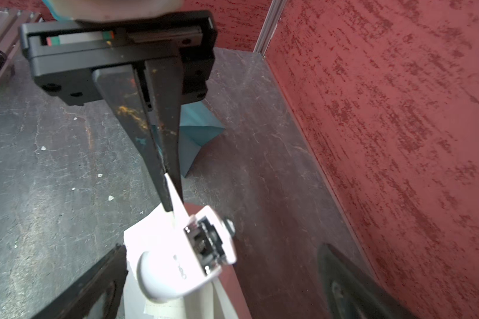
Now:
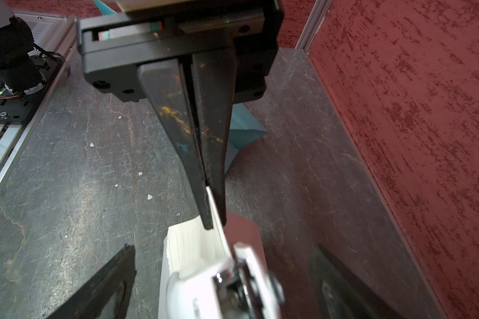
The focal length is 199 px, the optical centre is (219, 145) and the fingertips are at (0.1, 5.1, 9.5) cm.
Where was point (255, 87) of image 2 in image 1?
[198, 89]
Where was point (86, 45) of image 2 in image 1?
[34, 49]
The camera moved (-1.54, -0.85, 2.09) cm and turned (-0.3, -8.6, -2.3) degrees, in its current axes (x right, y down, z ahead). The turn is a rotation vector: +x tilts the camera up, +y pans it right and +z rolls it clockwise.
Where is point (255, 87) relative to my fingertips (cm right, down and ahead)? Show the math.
Same point in image 1: (198, 89)
Lens distortion: small
Corrected for the turn = (198, 89) rotated by (0.3, 8.6, 2.3) degrees = (230, 88)
Parallax in x = 230 - 255 = -25 px
Pixels from centre = 230 - 219 = 11 px
Depth = (focal length * move right - pixels from centre * move ahead) / parallax = (199 * (-1.54) - 11 * 2.09) / (-25) = (-306.46 - 22.99) / (-25) = -329.45 / (-25) = 13.2 cm
Right of the camera ≈ 2.4 cm
Down from the camera ≈ -3.6 cm
Offset = (right, down, depth) - fingertips = (2.4, -3.6, 13.2) - (0.1, 5.1, 9.5) = (2.3, -8.7, 3.7) cm
Between the fingers? no
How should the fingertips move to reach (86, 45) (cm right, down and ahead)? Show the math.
Same point in image 1: (34, 49)
Lens distortion: small
Corrected for the turn = (34, 49) rotated by (0.3, 8.6, 2.3) degrees = (86, 53)
Parallax in y = 53 - 45 = 8 px, too small to triangulate
Estimated depth ≈ 9.2 cm
Right of the camera ≈ -6.1 cm
Down from the camera ≈ -4.3 cm
Offset = (right, down, depth) - fingertips = (-6.1, -4.3, 9.2) - (0.1, 5.1, 9.5) = (-6.2, -9.4, -0.3) cm
Between the fingers? no
